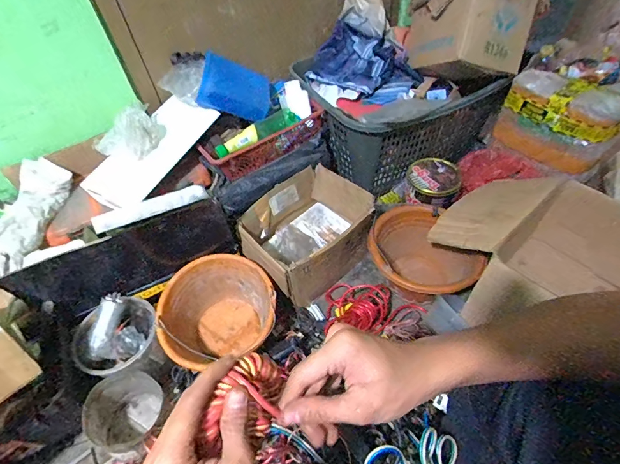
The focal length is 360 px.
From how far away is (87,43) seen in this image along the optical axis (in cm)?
80.3

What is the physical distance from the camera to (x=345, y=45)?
1.077m

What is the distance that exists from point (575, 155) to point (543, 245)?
0.235 metres

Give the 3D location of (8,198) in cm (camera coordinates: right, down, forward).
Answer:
(-74.9, -8.3, 89.4)

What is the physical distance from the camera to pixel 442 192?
36.92 inches

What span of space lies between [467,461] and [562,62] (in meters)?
1.032

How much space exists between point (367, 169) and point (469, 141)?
1.004ft

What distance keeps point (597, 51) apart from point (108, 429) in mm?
1515

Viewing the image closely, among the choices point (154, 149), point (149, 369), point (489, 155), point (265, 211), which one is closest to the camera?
point (149, 369)

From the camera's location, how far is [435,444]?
0.562 m

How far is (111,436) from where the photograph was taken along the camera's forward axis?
783 millimetres

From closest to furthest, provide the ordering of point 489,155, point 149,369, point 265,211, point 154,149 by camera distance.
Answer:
point 149,369 → point 154,149 → point 265,211 → point 489,155

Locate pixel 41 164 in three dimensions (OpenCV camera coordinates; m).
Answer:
(-0.632, -0.160, 0.848)

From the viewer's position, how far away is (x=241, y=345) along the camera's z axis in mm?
889

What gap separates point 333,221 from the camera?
101.6 centimetres

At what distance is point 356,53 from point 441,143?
0.369 m

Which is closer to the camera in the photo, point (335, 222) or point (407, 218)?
point (407, 218)

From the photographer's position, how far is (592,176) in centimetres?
95.0

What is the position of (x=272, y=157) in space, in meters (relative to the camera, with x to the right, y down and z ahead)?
(-0.100, -0.200, 0.962)

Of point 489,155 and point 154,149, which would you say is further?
point 489,155

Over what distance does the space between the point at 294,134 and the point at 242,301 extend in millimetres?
460

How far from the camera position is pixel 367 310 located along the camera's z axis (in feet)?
2.676

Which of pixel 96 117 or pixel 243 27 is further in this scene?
pixel 243 27
